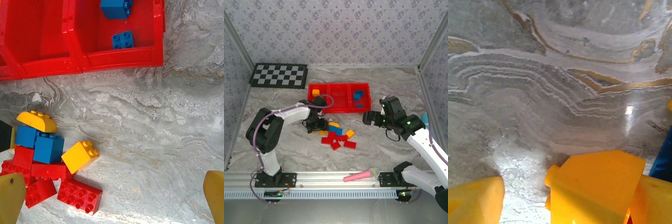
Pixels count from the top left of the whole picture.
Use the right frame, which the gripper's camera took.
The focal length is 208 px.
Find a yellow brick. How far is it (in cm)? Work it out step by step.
Location: (595, 193)
Endpoints: (550, 192), (634, 192)
Size in the image = 634 - 550 = 84 px
True size ≈ 3.2 cm
Distance = focal length * true size / size in the image = 208 * 3.2 / 84 = 7.9 cm
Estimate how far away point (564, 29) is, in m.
0.066
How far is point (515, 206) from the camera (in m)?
0.100
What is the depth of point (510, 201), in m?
0.098
